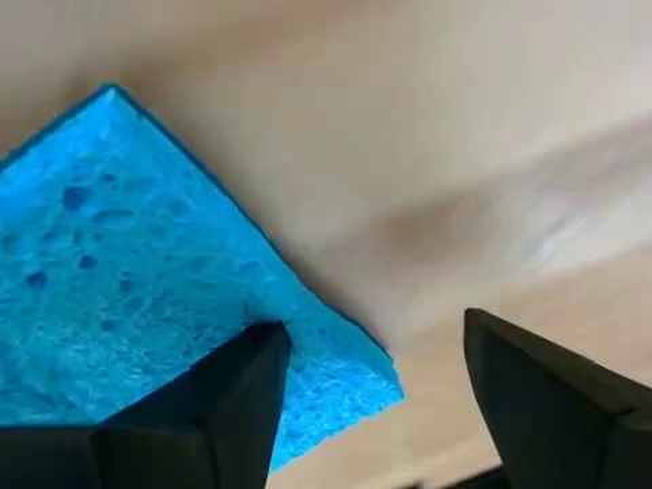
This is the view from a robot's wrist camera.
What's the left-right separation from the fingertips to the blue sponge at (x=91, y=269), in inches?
Should be 2.0in left.
